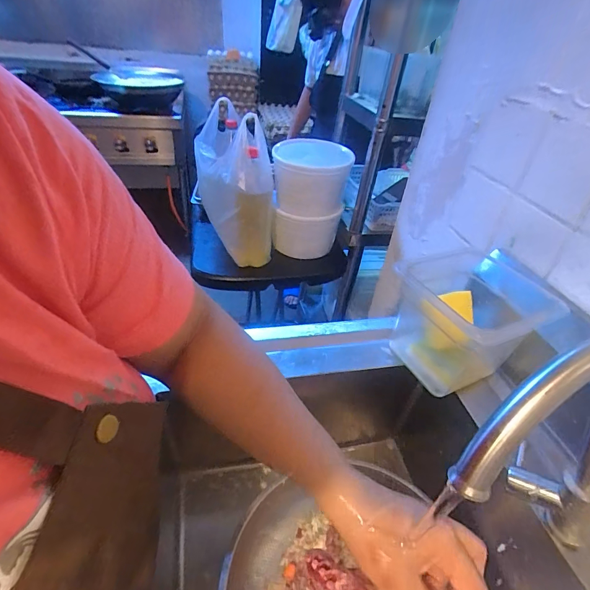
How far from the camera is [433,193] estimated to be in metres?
0.747

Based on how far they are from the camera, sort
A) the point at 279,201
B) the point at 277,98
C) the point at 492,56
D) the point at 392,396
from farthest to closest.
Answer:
the point at 277,98
the point at 279,201
the point at 492,56
the point at 392,396

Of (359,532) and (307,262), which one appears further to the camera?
(307,262)

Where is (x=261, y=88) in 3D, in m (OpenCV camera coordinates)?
(-0.201, -1.225, 2.112)

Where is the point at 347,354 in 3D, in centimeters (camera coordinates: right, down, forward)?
(7.9, 9.0, 53.2)

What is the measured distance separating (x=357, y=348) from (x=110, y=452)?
38.9cm

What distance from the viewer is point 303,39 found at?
5.095 feet

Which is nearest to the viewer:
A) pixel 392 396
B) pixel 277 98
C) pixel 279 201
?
pixel 392 396

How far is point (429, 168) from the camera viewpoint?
0.752m

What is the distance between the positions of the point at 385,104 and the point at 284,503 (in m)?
0.848

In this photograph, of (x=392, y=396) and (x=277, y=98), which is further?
(x=277, y=98)

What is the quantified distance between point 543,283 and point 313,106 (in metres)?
1.493

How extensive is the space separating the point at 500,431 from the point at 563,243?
0.392 m

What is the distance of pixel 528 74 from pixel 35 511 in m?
1.037

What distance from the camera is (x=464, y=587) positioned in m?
0.259

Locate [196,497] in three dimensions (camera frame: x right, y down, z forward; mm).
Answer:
(-151, 309, 543)

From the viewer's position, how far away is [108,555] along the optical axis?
211mm

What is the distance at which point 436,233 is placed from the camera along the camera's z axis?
72.5cm

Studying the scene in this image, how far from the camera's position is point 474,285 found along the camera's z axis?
1.750ft

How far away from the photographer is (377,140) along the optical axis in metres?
0.955

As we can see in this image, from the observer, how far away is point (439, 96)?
748mm

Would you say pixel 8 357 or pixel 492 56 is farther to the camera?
pixel 492 56

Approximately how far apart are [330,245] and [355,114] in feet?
1.106
